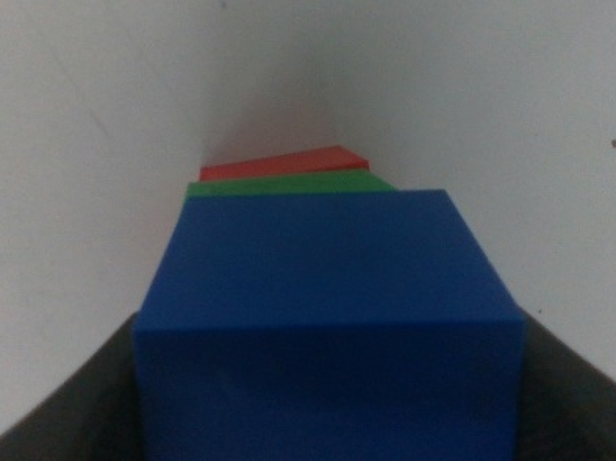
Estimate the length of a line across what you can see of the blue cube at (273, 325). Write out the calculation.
True size ≈ 5.5 cm
Opposite edges: (135, 325), (522, 325)
Apparent size = 522 - 135 = 387 px
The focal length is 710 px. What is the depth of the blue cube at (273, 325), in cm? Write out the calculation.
Distance from the camera = focal length · true size / apparent size = 710 · 5.5 / 387 = 10.1 cm
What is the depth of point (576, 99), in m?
0.250
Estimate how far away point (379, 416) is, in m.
0.096
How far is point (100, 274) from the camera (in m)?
0.246
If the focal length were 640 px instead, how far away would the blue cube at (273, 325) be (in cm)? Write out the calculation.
Distance from the camera = focal length · true size / apparent size = 640 · 5.5 / 387 = 9.1 cm
